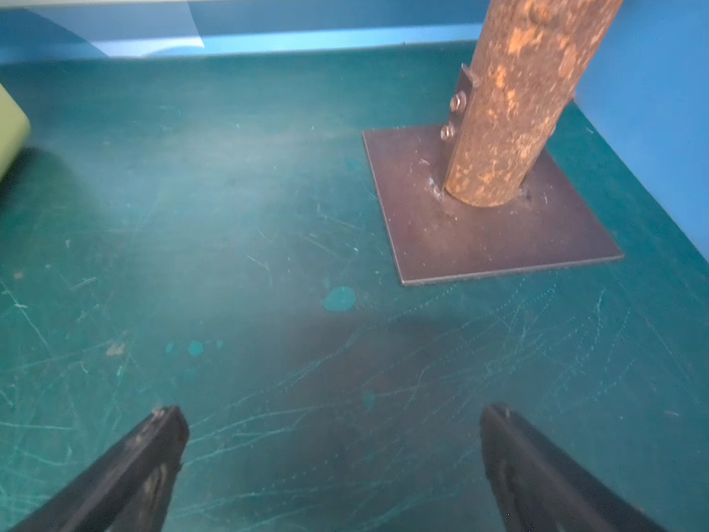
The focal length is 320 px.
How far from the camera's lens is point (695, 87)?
0.787ft

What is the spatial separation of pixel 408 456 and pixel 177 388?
0.122 m

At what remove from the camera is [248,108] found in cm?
30.3

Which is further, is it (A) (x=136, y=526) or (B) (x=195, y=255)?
(B) (x=195, y=255)

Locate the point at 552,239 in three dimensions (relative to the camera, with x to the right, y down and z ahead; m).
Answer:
(0.136, -0.017, 0.235)

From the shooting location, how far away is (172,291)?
19.1cm

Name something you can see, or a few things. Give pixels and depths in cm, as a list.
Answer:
- metal base plate [495,225]: 23.8 cm

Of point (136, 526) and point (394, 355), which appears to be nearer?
point (136, 526)

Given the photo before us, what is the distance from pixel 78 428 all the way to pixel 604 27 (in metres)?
0.317

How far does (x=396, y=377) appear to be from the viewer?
6.92 inches

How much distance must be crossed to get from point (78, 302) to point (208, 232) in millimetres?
88

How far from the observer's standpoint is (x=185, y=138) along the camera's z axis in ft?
0.896

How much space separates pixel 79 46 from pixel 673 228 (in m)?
0.592

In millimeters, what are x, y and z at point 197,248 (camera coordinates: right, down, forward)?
(-110, -12, 210)

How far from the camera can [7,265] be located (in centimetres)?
18.9

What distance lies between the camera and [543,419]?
0.172m

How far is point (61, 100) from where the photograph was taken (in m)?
0.293

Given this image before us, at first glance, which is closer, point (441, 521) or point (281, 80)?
point (441, 521)
